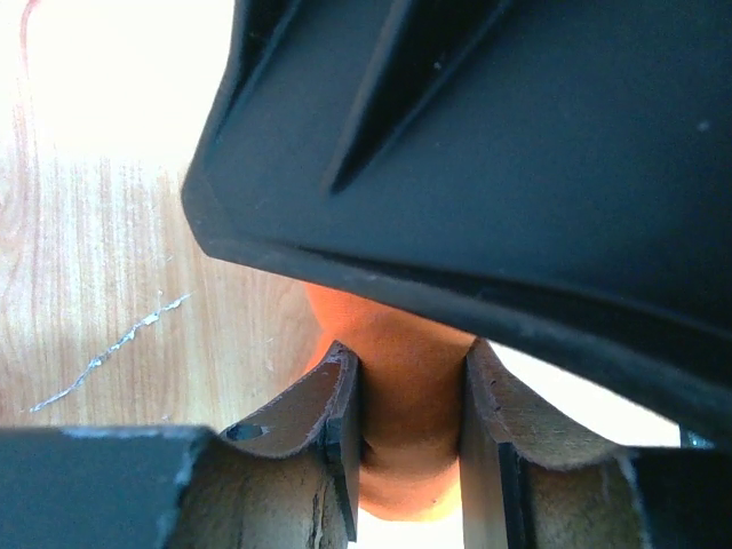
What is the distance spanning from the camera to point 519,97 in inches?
1.65

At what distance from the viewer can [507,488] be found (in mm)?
67

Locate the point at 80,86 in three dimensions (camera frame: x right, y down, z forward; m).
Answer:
(-0.072, -0.048, 0.134)

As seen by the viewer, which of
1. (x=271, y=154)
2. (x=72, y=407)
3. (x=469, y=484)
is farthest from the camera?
(x=72, y=407)

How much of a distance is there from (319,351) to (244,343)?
2.2cm

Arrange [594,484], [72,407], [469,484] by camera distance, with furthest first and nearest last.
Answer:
[72,407] > [469,484] > [594,484]

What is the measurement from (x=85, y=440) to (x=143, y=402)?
0.111 m

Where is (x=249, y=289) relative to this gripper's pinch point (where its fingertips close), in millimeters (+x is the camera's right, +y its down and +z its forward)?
(-48, -14, 1)

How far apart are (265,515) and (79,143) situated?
11.8 cm

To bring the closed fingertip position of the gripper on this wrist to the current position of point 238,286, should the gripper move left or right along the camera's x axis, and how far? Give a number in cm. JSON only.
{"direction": "left", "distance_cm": 5.1}

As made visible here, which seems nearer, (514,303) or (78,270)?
(514,303)

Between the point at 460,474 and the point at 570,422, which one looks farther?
the point at 460,474

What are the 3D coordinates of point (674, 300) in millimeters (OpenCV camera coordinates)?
(24, 2, 36)

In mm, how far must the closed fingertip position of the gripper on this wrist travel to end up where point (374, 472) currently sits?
41

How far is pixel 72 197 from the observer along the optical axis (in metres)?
0.133

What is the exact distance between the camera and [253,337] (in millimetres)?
149

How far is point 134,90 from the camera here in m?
0.139

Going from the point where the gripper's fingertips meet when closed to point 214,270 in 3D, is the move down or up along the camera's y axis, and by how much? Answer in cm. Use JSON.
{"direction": "up", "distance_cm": 2.0}

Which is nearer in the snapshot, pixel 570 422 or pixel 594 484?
pixel 594 484

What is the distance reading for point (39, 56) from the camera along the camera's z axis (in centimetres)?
13.1

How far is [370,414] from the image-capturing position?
118mm

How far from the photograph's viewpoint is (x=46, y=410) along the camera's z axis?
0.423 feet

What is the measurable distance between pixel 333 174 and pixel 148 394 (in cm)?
10.6

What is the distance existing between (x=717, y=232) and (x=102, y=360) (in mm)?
139

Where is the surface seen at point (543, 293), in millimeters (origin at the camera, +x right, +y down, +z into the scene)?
(16, 2, 43)

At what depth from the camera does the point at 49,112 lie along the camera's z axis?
132 mm

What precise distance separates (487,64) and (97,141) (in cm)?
12.3
